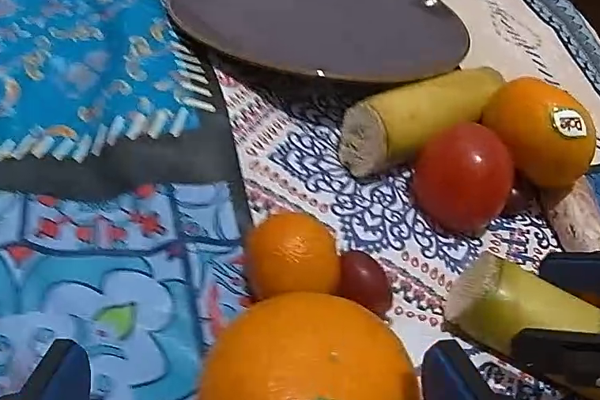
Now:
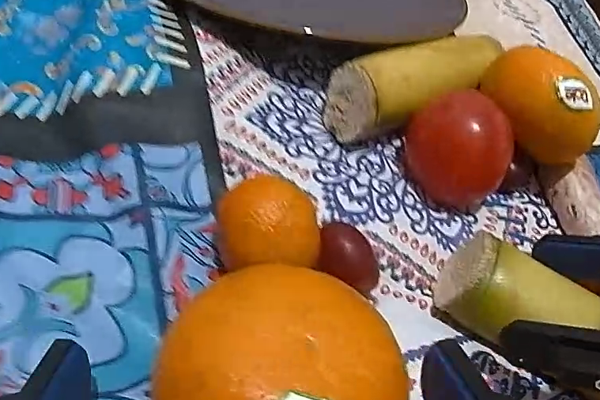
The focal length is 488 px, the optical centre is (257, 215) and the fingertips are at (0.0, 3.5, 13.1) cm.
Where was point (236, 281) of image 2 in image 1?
[266, 308]
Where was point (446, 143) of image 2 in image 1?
[451, 174]
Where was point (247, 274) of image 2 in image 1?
[276, 302]
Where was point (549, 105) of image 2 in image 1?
[545, 134]
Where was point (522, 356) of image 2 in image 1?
[528, 361]
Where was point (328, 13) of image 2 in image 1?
[339, 53]
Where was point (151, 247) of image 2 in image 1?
[187, 278]
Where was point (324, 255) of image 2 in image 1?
[343, 282]
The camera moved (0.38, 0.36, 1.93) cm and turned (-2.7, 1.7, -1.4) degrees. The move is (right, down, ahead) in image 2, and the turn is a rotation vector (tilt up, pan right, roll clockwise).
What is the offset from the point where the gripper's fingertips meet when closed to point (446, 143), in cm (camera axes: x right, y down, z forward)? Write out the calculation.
Match in image 1: (451, 174)
Lens distortion: too large to triangulate
Depth by eye ≈ 18.3 cm
Right of the camera ≈ 7.5 cm
Down from the camera ≈ -2.9 cm
From the fingertips = (right, down, depth) - fingertips = (7.5, -2.9, 18.3) - (0.0, 3.5, 13.1) = (7.5, -6.4, 5.2) cm
Between the fingers? no
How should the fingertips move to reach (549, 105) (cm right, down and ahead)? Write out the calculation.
Match in image 1: (545, 134)
Lens distortion: large, but it mostly cancels out here
With the camera's turn undone = (545, 134) rotated by (2.7, -1.7, 1.4) degrees = (530, 119)
Disparity in x = 530 - 549 = -19 px
Pixels from centre = 530 - 257 = 273 px
Depth = (focal length × move right - pixels from centre × move ahead) / disparity = (488 × 0.38 - 273 × 1.93) / (-19) = (185.44 - 526.89) / (-19) = -341.45 / (-19) = 18.0 cm
Right of the camera ≈ 12.6 cm
Down from the camera ≈ -4.8 cm
From the fingertips = (right, down, depth) - fingertips = (12.6, -4.8, 18.0) - (0.0, 3.5, 13.1) = (12.6, -8.3, 4.9) cm
Between the fingers? no
